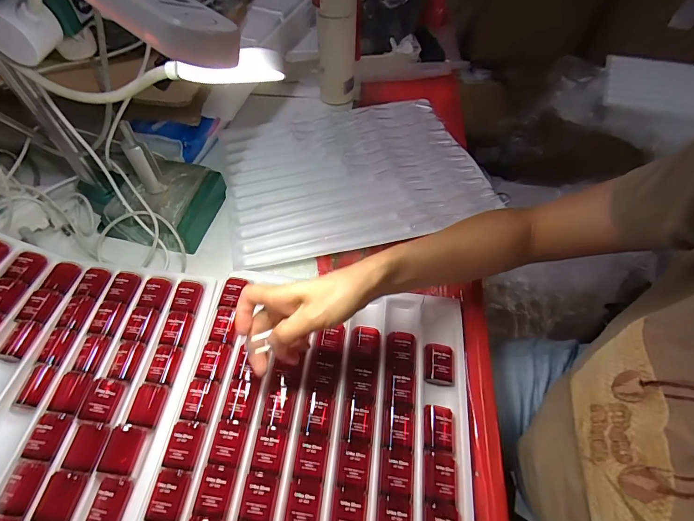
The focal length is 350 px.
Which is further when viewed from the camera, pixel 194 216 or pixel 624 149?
pixel 624 149

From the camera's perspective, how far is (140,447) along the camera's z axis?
337 millimetres

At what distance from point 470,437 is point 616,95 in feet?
3.484

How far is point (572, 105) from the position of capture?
0.987m

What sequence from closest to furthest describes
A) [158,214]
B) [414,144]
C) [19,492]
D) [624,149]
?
[19,492] < [158,214] < [414,144] < [624,149]

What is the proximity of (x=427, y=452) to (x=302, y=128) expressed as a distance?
529 millimetres

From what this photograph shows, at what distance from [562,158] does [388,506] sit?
3.313 feet

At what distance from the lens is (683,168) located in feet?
0.875

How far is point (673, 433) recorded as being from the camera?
22.9cm

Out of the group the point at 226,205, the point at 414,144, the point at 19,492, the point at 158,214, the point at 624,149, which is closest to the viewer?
the point at 19,492

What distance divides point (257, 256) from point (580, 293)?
0.708m

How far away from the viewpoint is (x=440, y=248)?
347 mm

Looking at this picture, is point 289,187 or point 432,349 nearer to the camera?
point 432,349

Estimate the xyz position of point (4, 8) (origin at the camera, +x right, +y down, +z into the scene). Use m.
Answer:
(-0.233, -0.171, 0.233)

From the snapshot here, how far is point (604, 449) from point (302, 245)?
370 millimetres

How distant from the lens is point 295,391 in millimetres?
366

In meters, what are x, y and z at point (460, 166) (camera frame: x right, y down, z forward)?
(0.174, -0.145, 0.568)

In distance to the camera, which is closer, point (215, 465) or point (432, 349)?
point (215, 465)

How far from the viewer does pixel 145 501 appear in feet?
1.014

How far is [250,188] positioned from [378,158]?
0.212 metres

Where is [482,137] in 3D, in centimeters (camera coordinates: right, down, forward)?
(44.2, -40.1, 120.8)

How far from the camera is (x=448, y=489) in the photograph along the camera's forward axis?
1.069 feet

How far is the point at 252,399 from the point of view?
1.181 feet
